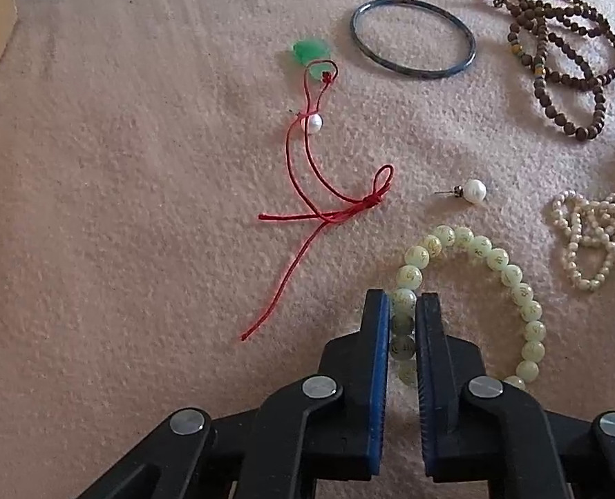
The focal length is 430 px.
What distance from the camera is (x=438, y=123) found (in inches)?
6.89

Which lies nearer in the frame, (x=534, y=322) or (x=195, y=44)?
(x=534, y=322)

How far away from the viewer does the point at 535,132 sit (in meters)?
0.175

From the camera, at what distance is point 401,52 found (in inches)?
7.78

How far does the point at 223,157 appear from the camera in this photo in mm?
164

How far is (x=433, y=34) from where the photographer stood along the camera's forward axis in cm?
20.7

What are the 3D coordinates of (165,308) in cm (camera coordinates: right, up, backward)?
(-4.7, -2.0, -13.6)

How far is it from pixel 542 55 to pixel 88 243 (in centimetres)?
23.8

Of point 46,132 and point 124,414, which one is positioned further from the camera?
point 46,132

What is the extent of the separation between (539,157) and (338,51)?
111mm

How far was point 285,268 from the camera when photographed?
0.468 feet

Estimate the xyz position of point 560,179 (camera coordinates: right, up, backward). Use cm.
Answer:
(11.0, 3.0, -16.2)

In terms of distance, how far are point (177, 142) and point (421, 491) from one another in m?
0.153

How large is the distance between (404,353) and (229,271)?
62 mm

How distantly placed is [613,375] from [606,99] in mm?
166

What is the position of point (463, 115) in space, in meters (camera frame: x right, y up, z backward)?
(0.070, 0.061, -0.179)

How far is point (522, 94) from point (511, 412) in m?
0.179

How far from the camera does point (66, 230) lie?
147 mm

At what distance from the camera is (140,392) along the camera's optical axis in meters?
0.123

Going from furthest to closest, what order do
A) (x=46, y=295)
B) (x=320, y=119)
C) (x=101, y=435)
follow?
(x=320, y=119) > (x=46, y=295) > (x=101, y=435)

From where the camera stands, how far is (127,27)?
0.685 feet

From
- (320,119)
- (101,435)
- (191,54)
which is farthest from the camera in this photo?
(191,54)

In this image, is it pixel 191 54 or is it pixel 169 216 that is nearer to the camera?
pixel 169 216
